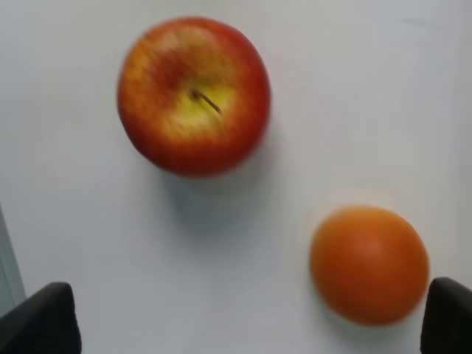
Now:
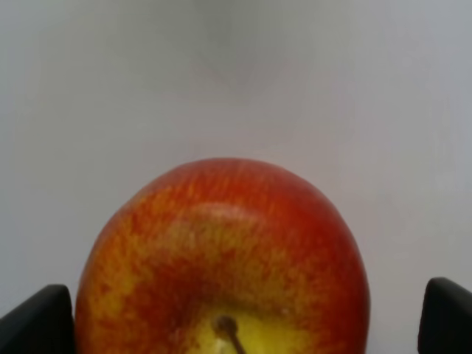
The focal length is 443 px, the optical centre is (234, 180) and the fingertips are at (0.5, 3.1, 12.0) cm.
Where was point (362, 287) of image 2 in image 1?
[262, 73]
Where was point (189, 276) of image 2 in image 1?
[175, 59]
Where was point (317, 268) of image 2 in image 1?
[237, 57]
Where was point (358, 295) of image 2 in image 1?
[260, 75]
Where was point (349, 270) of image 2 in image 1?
[255, 63]
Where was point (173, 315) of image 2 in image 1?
[168, 81]
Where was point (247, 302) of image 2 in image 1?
[203, 75]
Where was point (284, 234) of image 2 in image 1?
[220, 39]
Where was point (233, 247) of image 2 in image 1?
[196, 44]
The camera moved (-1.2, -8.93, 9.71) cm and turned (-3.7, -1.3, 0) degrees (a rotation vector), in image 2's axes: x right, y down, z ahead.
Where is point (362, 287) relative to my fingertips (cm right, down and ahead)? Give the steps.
Same point in image 1: (262, 73)
Lens distortion: small
Without the rotation = (262, 73) rotated by (3.7, 1.3, 0) degrees = (273, 42)
Shift in y = 42 − 287 = -245 px
Pixels from centre = 42 − 180 = -138 px
Depth = (focal length × move down − pixels from centre × move ahead) / shift = (443 × (-8.93) − (-138) × 9.71) / (-245) = (-3955.99 − (-1339.98)) / (-245) = -2616.01 / (-245) = 10.7 cm
Right of the camera = (x − centre x) × depth / focal length = (362 − 234) × 10.7 / 443 = 3.1 cm
Down from the camera = (y − centre y) × depth / focal length = (287 − 180) × 10.7 / 443 = 2.6 cm
From the fingertips = (right, down, depth) − fingertips = (3.1, 2.6, 10.7) − (0.5, 3.1, 12.0) = (2.6, -0.5, -1.3) cm
Would closing now pinch that exact spot? maybe
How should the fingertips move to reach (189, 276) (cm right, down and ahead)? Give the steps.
Same point in image 1: (175, 59)
Lens distortion: small
Without the rotation = (175, 59) rotated by (3.7, 1.3, 0) degrees = (184, 28)
Shift in y = 28 − 276 = -248 px
Pixels from centre = 28 − 180 = -152 px
Depth = (focal length × move down − pixels from centre × move ahead) / shift = (443 × (-8.93) − (-152) × 9.71) / (-248) = (-3955.99 − (-1475.92)) / (-248) = -2480.07 / (-248) = 10.0 cm
Right of the camera = (x − centre x) × depth / focal length = (189 − 234) × 10.0 / 443 = -1.0 cm
Down from the camera = (y − centre y) × depth / focal length = (276 − 180) × 10.0 / 443 = 2.2 cm
From the fingertips = (right, down, depth) − fingertips = (-1.0, 2.2, 10.0) − (0.5, 3.1, 12.0) = (-1.5, -0.9, -2.0) cm
Would closing now pinch that exact spot? maybe
